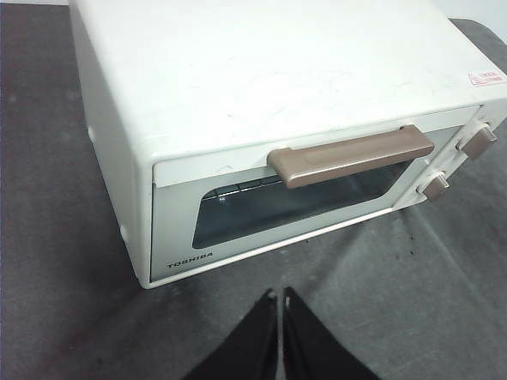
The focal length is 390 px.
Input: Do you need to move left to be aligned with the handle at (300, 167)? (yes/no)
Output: No.
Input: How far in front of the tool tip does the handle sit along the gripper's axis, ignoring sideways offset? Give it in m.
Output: Roughly 0.127 m.
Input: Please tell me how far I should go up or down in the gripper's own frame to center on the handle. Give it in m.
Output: Up 0.008 m.
